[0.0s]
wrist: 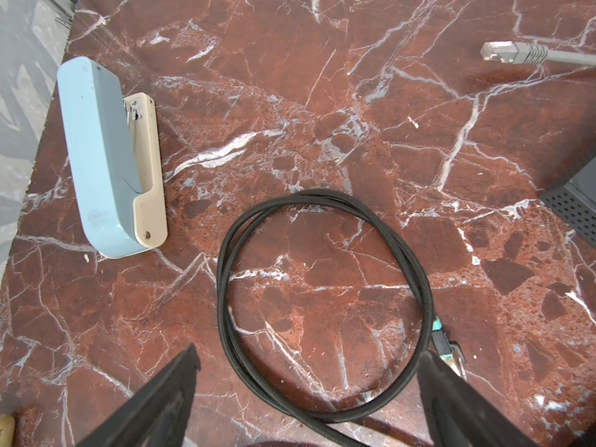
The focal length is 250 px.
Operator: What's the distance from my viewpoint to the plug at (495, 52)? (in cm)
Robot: 18.8
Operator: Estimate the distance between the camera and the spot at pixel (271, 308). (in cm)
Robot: 20.6
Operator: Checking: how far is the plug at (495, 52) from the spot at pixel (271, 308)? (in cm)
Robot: 25.6
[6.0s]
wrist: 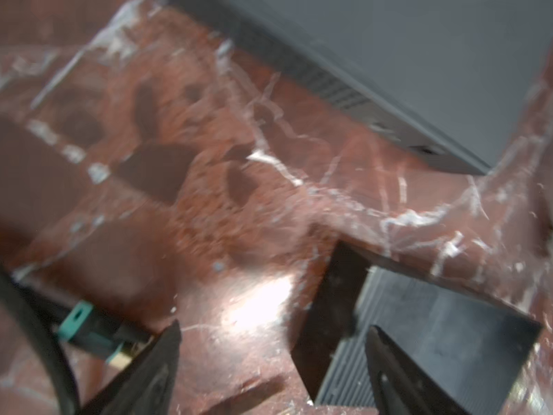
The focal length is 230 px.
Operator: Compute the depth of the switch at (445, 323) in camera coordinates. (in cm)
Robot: 12.0
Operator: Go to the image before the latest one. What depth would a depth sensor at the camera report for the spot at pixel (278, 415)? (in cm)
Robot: 19.2
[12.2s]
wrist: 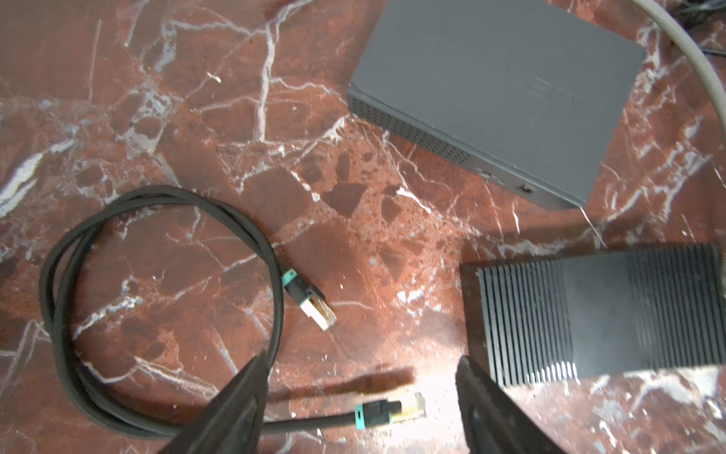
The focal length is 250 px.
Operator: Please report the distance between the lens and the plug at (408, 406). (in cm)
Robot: 15.7
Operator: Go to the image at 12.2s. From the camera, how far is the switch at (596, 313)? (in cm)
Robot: 15.0
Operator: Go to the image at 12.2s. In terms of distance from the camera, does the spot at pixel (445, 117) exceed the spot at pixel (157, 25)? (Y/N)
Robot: N
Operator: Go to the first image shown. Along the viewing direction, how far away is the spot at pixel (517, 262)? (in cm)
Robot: 17.4
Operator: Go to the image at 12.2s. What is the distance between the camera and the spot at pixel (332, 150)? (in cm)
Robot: 18.4
